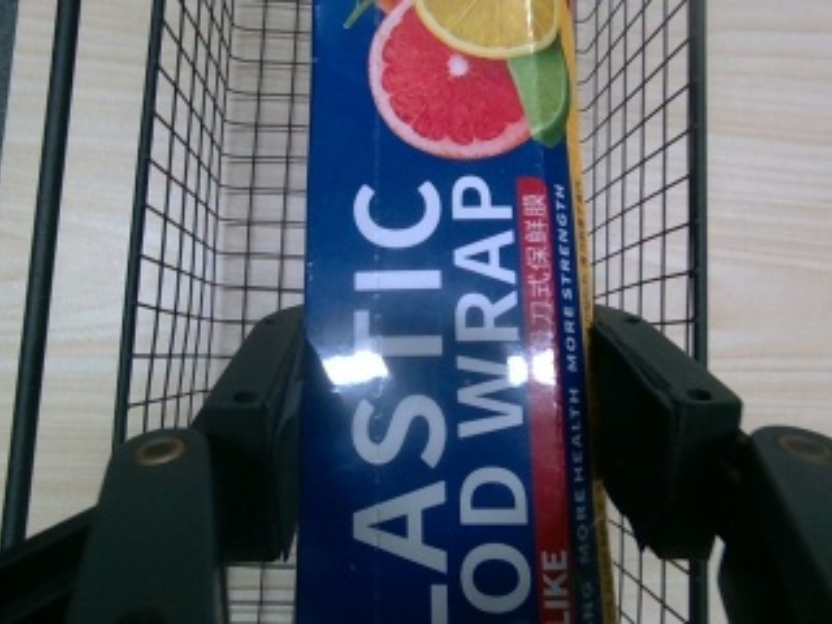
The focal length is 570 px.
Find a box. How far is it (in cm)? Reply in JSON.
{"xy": [451, 536], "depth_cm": 8.2}
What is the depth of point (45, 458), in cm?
21.5
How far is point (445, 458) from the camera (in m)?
0.085
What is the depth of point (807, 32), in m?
0.243
